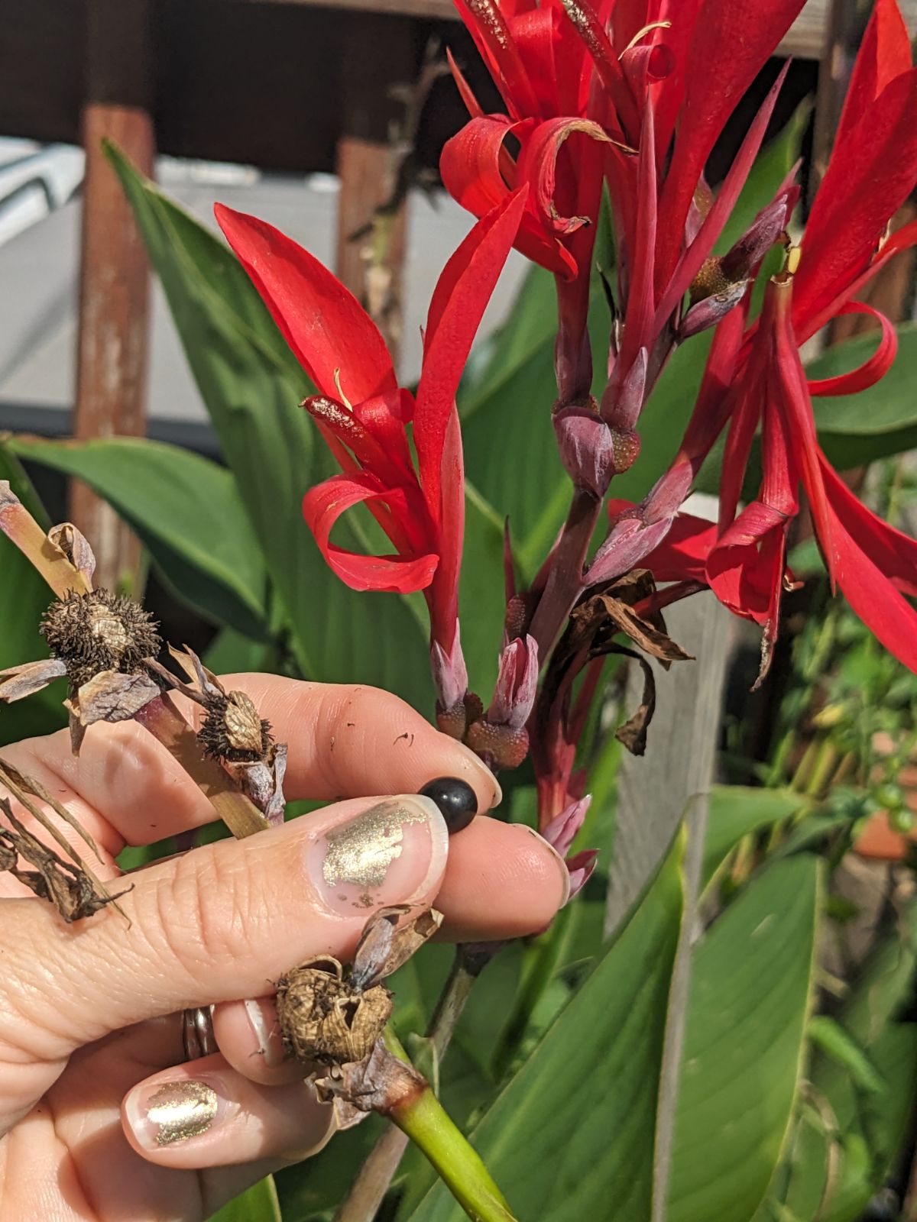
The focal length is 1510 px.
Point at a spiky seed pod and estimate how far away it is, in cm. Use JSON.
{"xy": [99, 635], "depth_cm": 25.5}
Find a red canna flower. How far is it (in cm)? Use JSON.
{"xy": [385, 409], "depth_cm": 27.5}
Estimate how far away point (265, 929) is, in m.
0.29
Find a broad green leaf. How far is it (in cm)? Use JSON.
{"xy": [274, 450], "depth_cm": 43.6}
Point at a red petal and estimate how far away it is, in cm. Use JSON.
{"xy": [456, 334], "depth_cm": 25.1}
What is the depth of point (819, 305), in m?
0.28
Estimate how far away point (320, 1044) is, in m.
0.25
